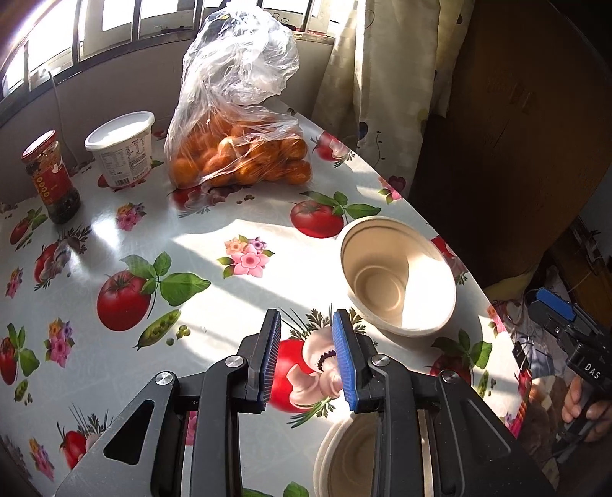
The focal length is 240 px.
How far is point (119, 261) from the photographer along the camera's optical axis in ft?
0.665

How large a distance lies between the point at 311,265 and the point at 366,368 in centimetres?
17.7

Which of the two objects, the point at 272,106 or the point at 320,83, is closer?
the point at 272,106

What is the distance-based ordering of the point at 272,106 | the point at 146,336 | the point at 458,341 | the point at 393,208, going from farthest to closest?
the point at 272,106 > the point at 393,208 > the point at 458,341 > the point at 146,336

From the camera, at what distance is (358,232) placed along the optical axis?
227 mm

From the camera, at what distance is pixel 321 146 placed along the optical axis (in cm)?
37.3

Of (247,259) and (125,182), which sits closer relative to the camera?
(247,259)

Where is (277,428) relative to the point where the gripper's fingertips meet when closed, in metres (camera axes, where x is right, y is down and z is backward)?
(-0.021, 0.102, -0.020)

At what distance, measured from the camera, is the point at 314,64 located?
48.4 cm

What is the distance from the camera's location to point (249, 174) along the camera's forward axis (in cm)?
28.8

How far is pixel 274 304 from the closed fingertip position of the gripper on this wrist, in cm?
9.0

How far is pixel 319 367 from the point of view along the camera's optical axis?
0.615ft

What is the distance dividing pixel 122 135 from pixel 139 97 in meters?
0.234

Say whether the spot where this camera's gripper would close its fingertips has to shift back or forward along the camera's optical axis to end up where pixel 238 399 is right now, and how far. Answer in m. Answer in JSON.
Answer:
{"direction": "back", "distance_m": 0.065}

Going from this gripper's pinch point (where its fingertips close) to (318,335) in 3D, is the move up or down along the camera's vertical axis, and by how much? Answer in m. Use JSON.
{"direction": "down", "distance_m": 0.036}

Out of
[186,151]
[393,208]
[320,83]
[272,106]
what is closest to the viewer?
[186,151]

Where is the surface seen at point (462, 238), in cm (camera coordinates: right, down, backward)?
(64.8, -7.6, -80.6)

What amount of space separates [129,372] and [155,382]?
143 mm

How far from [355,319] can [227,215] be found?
0.187 metres

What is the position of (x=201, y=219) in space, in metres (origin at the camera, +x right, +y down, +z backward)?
(-0.122, -0.044, -0.259)

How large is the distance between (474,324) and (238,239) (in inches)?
12.39

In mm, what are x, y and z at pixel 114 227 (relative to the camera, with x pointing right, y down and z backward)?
(-242, -37, -226)

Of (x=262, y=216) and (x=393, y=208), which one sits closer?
(x=262, y=216)

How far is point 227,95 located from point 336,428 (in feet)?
1.145

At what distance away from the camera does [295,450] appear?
140 millimetres

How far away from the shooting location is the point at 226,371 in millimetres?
72

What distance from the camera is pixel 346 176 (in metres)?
0.348
